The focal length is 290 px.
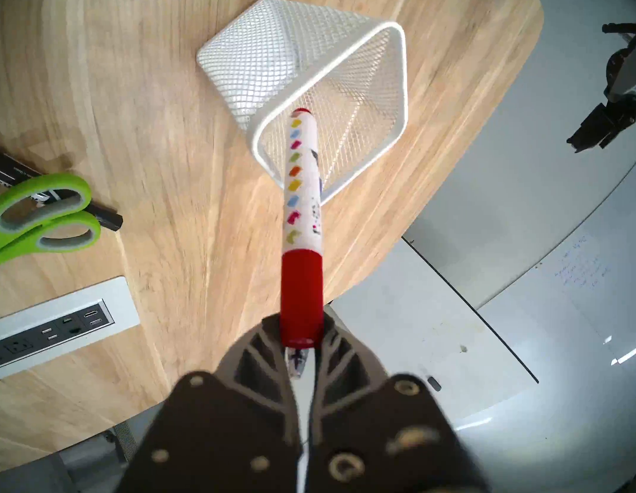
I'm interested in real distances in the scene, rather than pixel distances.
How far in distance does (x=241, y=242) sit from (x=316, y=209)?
0.27m

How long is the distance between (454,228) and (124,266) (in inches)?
86.00

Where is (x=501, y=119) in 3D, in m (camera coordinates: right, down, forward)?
(1.131, -0.771, 1.644)

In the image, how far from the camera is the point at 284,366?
82 millimetres

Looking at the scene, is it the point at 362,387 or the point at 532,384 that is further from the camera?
the point at 532,384

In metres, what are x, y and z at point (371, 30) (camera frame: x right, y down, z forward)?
(0.025, -0.096, 0.118)

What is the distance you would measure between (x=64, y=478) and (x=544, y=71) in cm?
265.6

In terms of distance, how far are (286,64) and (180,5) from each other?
3.57 inches

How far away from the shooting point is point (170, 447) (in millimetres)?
52

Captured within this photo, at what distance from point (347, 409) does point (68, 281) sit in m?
0.30

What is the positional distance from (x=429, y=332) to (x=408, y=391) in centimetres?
239.0

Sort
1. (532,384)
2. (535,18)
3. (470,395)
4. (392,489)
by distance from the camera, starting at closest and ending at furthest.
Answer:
1. (392,489)
2. (535,18)
3. (532,384)
4. (470,395)

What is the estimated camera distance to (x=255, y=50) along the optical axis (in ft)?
0.48

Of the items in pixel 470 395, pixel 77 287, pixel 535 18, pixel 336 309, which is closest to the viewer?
pixel 77 287

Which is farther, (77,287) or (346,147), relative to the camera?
(77,287)

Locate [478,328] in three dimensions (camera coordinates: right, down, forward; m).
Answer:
(1.103, 0.559, 1.909)

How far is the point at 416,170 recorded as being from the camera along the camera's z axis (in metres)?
0.59

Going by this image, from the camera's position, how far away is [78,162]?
0.17 m

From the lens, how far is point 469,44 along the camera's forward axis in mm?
367

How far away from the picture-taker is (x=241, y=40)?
0.518 feet

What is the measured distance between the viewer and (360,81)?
188mm

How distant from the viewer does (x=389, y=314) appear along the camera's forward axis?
96.71 inches

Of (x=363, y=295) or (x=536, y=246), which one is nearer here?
(x=536, y=246)
